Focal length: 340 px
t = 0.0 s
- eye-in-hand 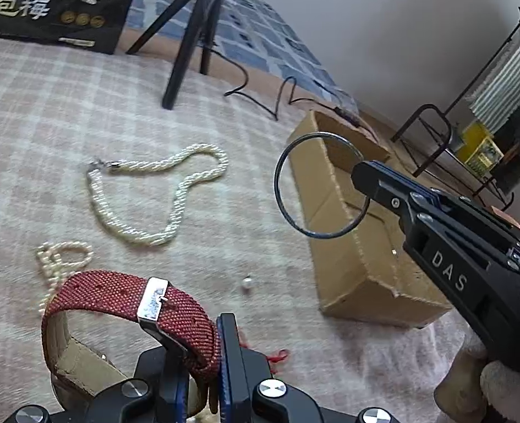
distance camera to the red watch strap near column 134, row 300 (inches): 3.2
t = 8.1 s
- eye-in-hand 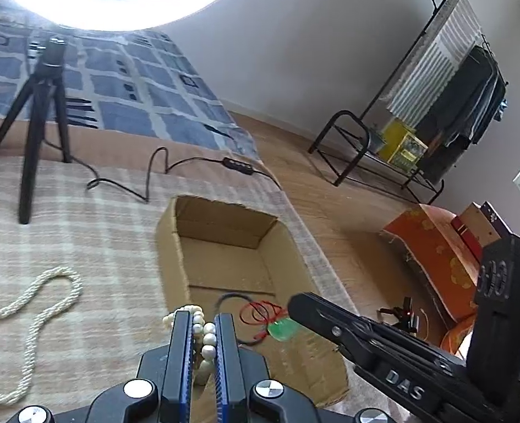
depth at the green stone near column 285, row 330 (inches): 8.7
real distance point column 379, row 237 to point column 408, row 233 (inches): 6.8
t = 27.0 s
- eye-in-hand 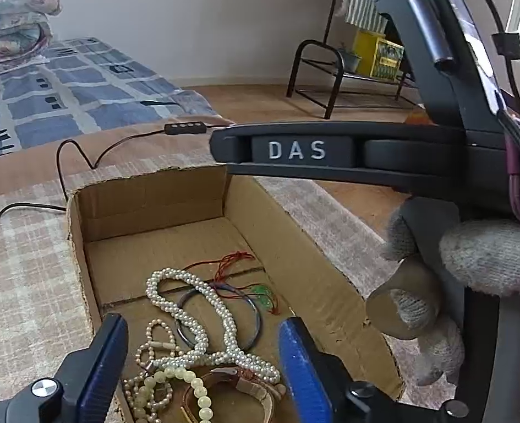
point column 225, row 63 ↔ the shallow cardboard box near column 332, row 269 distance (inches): 69.9
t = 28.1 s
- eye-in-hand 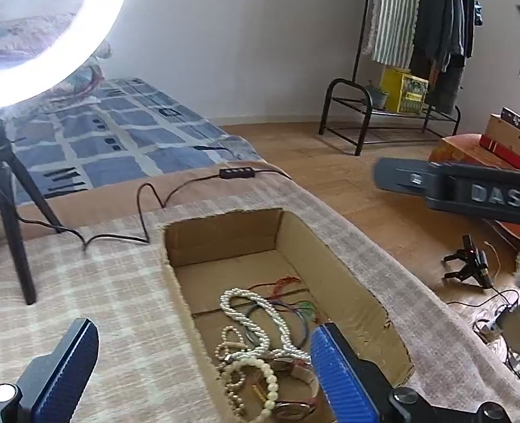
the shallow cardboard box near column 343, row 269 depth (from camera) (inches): 13.9
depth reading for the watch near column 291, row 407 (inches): 9.4
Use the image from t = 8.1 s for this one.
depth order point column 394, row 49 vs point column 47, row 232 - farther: point column 394, row 49
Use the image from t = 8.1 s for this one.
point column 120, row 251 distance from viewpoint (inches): 14.1
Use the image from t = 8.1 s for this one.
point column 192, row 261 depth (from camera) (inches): 15.9
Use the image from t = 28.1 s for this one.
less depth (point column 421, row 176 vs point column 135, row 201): point column 421, row 176
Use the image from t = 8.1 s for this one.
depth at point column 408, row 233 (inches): 65.7
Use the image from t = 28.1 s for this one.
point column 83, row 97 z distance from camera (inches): 37.5
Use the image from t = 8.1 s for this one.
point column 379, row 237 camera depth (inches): 70.1
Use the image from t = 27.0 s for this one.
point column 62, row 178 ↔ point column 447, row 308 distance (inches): 15.9
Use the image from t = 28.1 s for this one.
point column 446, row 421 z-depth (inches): 2.7
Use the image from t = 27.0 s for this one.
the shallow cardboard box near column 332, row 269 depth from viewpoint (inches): 10.0
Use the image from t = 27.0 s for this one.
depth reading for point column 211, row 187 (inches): 13.3
